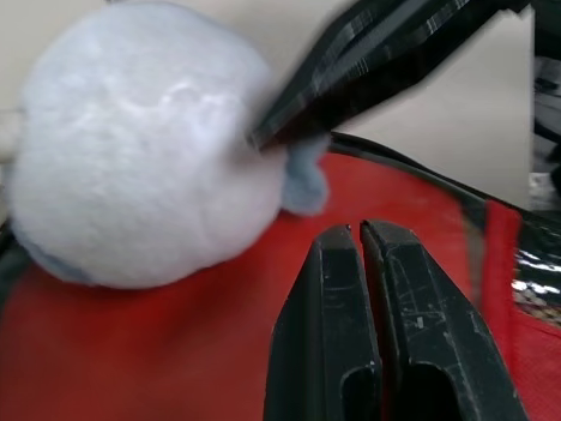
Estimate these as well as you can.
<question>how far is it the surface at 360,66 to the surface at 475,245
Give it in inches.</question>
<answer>I get 3.9in.</answer>
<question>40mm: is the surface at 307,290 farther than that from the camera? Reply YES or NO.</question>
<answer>YES</answer>
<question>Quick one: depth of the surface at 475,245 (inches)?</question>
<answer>Estimated at 6.5in.</answer>
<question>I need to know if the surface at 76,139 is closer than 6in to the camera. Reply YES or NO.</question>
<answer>YES</answer>
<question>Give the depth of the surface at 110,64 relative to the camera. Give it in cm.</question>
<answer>I'd estimate 10.9cm.</answer>
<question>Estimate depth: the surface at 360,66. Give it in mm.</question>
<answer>Estimated at 94mm.</answer>
